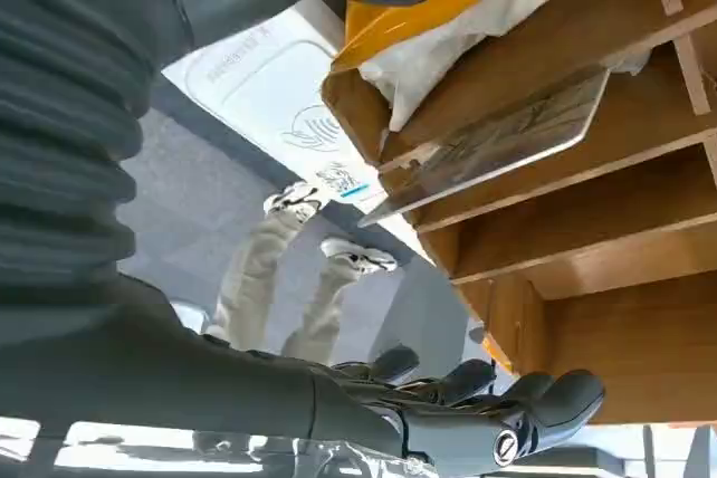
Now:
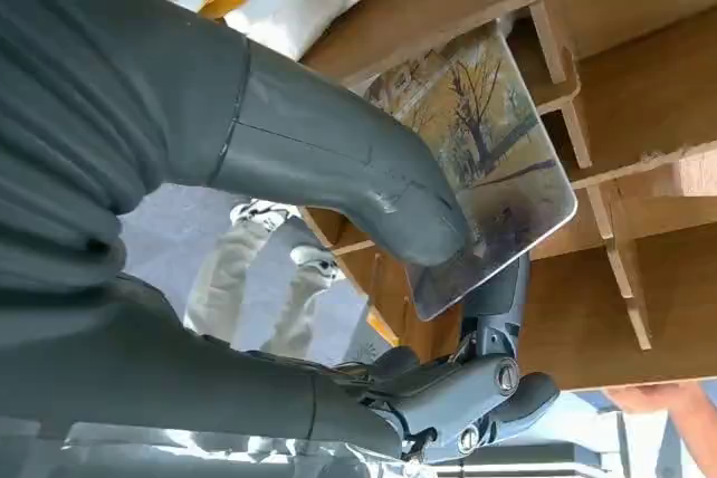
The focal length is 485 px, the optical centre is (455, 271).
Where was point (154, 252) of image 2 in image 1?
[189, 240]
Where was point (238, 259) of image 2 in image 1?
[270, 249]
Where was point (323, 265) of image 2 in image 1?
[353, 258]
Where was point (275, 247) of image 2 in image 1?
[306, 238]
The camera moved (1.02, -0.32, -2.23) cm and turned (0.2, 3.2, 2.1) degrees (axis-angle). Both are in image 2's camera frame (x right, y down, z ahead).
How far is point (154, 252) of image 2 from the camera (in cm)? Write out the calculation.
Match in image 1: (189, 240)
Lens distortion: small
Without the rotation = (189, 240) rotated by (-0.2, -3.2, -2.1) degrees = (152, 251)
Disparity in x = 152 − 154 = -2 px, too small to triangulate
Depth by eye ≈ 191.4 cm
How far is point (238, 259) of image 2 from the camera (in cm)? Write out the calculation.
Match in image 1: (270, 249)
Lens distortion: small
Without the rotation = (270, 249) rotated by (-0.2, -3.2, -2.1) degrees = (238, 258)
Disparity in y = 258 − 259 = -1 px, too small to triangulate
Depth by eye ≈ 154.0 cm
